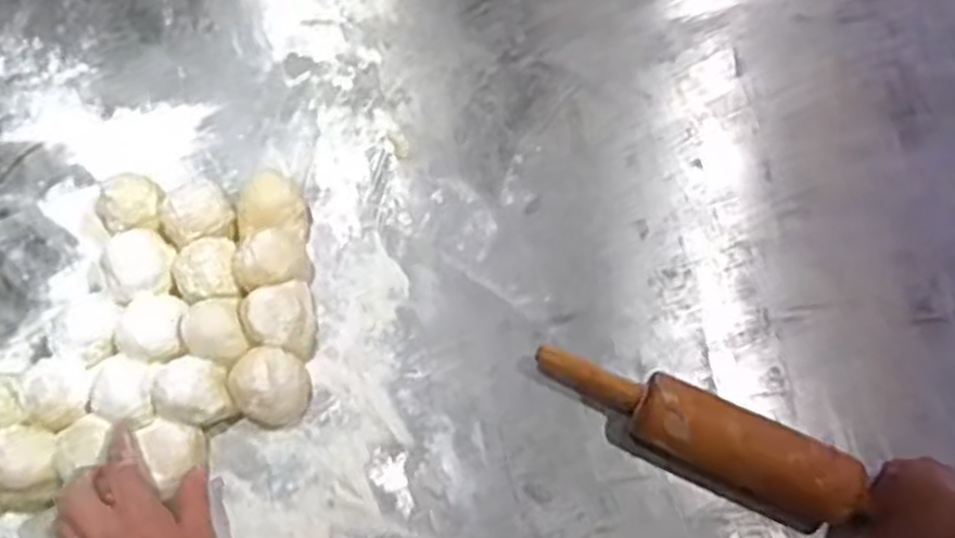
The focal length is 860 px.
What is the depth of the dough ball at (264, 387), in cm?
65.5
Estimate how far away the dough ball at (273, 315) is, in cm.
67.2
